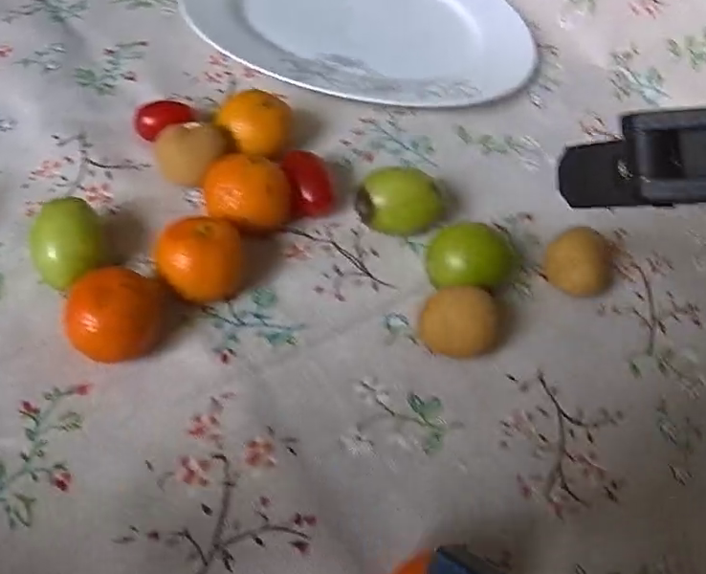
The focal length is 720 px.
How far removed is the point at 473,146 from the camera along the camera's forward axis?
0.34m

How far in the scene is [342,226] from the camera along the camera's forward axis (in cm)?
28.9

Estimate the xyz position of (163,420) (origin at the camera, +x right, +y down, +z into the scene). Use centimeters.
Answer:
(-5.9, 4.2, 21.5)

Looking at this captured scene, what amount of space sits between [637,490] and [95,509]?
183 millimetres

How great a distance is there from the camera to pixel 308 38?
376 mm

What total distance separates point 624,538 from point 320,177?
17.6cm

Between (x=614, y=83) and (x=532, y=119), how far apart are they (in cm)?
9.5

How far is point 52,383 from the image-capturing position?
21.7cm

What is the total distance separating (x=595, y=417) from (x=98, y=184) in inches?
8.49

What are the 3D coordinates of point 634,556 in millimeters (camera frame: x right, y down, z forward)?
(99, 85, 215)

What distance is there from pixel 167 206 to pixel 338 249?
70mm

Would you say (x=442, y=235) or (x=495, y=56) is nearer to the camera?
(x=442, y=235)

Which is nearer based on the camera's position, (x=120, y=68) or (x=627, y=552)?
(x=627, y=552)

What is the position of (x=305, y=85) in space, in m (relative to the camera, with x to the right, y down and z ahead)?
(-0.019, -0.095, 0.327)

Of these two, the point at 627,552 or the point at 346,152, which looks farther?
the point at 346,152

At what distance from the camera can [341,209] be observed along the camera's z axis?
0.29 m

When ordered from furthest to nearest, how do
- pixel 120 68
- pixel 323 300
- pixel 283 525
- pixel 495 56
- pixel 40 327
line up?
pixel 495 56, pixel 120 68, pixel 323 300, pixel 40 327, pixel 283 525

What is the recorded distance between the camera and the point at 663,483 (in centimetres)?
23.6

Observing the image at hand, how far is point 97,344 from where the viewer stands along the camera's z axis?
213 mm

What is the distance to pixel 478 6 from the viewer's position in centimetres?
42.9

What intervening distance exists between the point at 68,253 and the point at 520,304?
0.17 meters

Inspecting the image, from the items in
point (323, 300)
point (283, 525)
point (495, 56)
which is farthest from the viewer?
point (495, 56)

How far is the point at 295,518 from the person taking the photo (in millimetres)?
202
